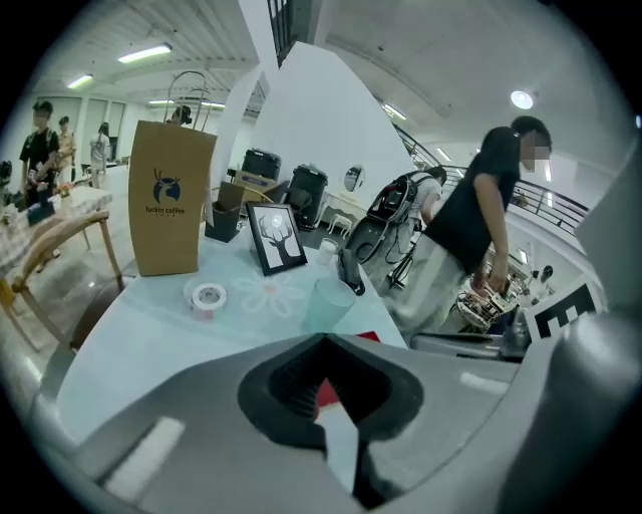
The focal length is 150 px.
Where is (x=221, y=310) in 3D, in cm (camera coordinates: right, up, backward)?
(-17.6, -9.1, -22.8)

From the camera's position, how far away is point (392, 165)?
9.503ft

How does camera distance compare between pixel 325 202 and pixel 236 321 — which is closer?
pixel 236 321

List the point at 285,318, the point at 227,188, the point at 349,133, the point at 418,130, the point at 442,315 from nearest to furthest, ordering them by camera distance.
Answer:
the point at 285,318
the point at 227,188
the point at 442,315
the point at 349,133
the point at 418,130

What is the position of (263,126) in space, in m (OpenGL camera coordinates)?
(-1.065, 2.383, -2.128)

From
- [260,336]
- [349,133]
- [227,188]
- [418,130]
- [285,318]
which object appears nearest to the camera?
[260,336]

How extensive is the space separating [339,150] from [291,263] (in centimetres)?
307.5

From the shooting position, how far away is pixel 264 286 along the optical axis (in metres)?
0.330

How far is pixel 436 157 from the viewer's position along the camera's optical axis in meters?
3.487

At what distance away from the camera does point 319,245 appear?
2.319 metres

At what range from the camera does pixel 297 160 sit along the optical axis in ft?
8.291

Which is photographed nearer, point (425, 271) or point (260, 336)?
point (260, 336)

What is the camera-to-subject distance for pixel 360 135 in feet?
8.195

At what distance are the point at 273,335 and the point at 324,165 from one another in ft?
10.267

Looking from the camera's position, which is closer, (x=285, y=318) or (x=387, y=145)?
(x=285, y=318)

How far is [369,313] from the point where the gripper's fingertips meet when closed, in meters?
0.311

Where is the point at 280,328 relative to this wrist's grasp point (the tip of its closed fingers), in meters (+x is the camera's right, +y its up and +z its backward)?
(-0.084, -0.075, -0.147)

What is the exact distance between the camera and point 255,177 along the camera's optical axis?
1.960m

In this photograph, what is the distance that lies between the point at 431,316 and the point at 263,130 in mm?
3407

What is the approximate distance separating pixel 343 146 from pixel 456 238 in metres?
3.005

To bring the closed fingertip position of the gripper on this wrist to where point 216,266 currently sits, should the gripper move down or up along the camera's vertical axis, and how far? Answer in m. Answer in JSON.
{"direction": "up", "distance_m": 0.034}

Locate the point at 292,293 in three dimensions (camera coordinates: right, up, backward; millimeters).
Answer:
(-70, -83, -345)

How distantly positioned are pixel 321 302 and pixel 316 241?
2184 mm

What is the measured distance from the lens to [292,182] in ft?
7.391

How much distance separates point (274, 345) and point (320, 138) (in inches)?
129.94

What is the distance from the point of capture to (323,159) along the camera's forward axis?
8.598ft

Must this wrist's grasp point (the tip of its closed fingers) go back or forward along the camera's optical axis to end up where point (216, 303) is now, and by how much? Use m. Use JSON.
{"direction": "forward", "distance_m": 0.108}
